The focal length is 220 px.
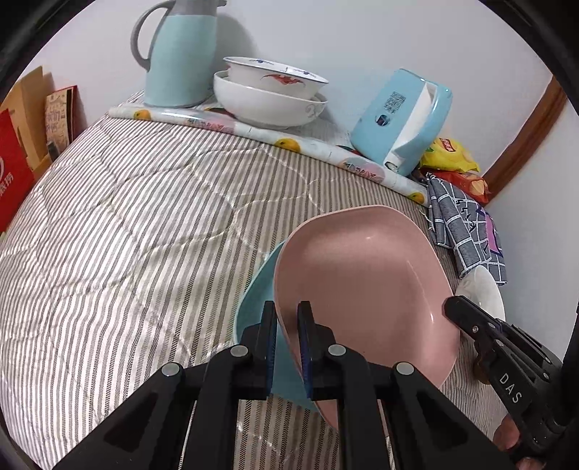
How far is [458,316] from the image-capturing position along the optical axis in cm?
12.6

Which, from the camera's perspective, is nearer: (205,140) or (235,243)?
(235,243)

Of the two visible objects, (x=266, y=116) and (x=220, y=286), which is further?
(x=266, y=116)

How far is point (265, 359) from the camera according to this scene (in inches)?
2.94

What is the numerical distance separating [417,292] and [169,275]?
8.33 inches

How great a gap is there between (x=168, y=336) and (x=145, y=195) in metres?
0.15

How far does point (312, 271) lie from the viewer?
0.15m

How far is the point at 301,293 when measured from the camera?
13.6 centimetres

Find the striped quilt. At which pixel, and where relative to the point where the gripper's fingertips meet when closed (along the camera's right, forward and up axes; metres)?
(126, 234), offset (-0.154, 0.044, 0.051)

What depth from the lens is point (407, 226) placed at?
0.526ft

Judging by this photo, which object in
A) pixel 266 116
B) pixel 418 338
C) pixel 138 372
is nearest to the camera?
pixel 138 372

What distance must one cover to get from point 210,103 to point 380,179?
0.34m

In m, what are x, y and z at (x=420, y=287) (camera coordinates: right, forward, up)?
(0.114, 0.163, -0.030)

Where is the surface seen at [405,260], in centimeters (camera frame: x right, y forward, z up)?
(10.0, 16.9, -0.8)

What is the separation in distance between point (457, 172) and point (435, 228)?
0.639ft

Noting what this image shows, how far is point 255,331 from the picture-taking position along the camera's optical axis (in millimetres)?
92

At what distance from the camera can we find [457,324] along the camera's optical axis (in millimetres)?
126

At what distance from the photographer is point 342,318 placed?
142 millimetres
